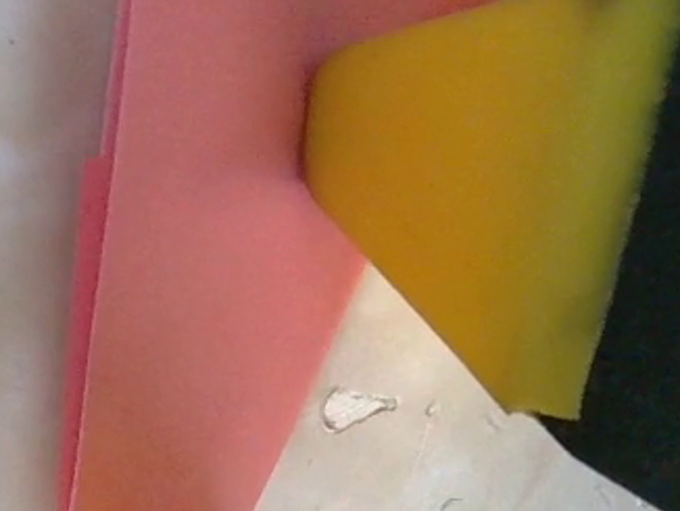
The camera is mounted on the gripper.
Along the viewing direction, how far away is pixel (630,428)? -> 5.8cm.
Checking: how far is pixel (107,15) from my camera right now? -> 7.1cm.
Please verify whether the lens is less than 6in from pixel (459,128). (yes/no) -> Yes.
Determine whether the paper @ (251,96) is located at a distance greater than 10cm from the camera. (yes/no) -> No.
